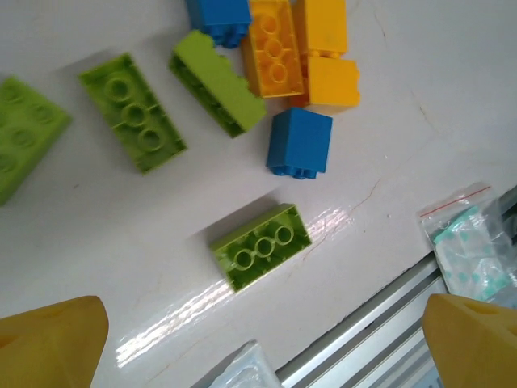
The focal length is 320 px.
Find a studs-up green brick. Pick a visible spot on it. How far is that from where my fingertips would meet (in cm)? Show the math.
Where the fingertips would meet: at (264, 311), depth ≈ 9.4 cm
Studs-up green brick: at (203, 70), depth ≈ 18.3 cm
Forward = object depth − fingertip depth = 18.3 − 9.4 = 8.9 cm
Right of the fingertips ≈ -3.3 cm
Down from the fingertips ≈ -10.6 cm
Total distance = √(forward² + right² + down²) = √(8.9² + (-3.3)² + (-10.6)²) = 14.2 cm
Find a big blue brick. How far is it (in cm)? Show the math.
Position in the image: (300, 132)
Opposite edges: (271, 139), (328, 148)
Span in pixels = √((328 − 271)² + (148 − 139)²) = 58 px
Real span ≈ 4.0 cm
Depth = focal length × real span ÷ span in pixels = 320 × 4.0 ÷ 58 = 22.1 cm
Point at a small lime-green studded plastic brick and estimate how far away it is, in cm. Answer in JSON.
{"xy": [33, 121], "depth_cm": 16.5}
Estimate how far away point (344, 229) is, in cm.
25.7
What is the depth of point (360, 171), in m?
0.26
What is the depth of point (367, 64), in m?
0.26
